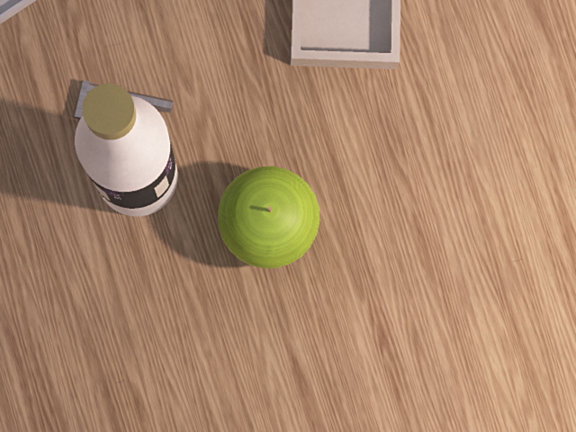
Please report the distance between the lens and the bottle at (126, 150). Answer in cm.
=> 85.1 centimetres
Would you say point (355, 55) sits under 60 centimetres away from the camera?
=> nope
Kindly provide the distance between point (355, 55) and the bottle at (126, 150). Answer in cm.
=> 24.2 centimetres
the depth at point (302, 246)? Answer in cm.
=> 97.7 centimetres
